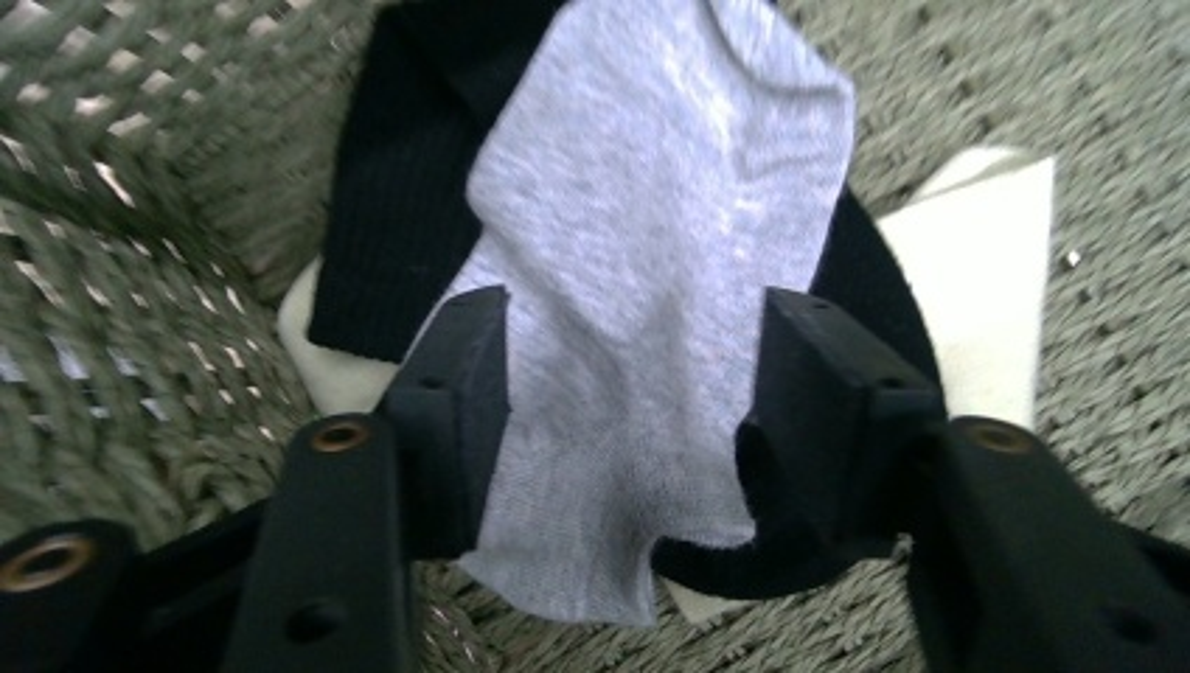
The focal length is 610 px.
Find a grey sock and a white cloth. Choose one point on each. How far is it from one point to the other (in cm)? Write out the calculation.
Grey sock: pixel (660, 211), depth ≈ 11.5 cm
White cloth: pixel (983, 264), depth ≈ 14.0 cm
Offset in the image plane ≈ 7.8 cm
Depth offset = 14.0 − 11.5 = 2.5 cm
Distance = √(offset in the image plane² + depth offset²) = √(7.8² + 2.5²) = 8.2 cm
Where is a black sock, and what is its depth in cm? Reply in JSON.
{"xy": [391, 180], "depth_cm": 13.2}
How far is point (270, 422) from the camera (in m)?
0.13
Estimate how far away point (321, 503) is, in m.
0.06
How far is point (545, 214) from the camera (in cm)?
11.1
